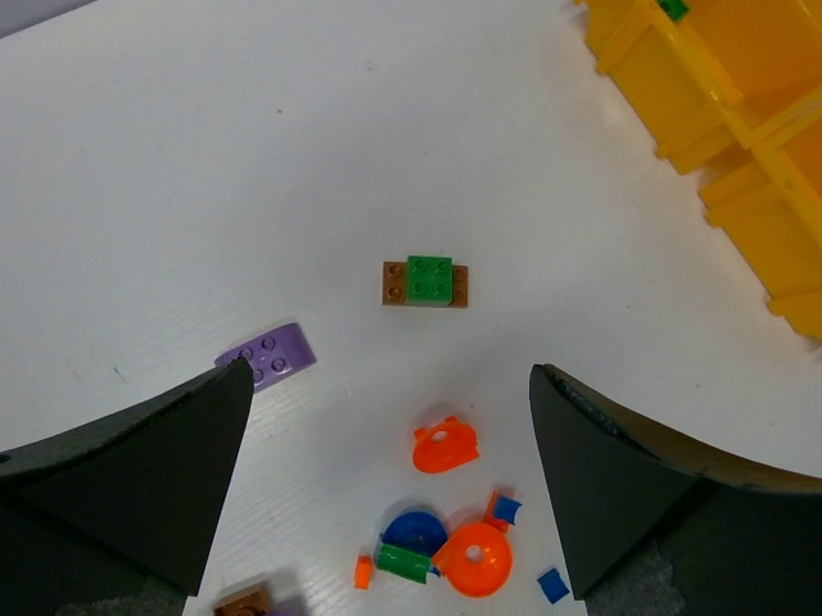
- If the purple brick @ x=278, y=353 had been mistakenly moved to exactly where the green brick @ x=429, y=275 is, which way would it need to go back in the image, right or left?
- left
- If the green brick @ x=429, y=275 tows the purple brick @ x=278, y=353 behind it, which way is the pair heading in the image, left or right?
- right
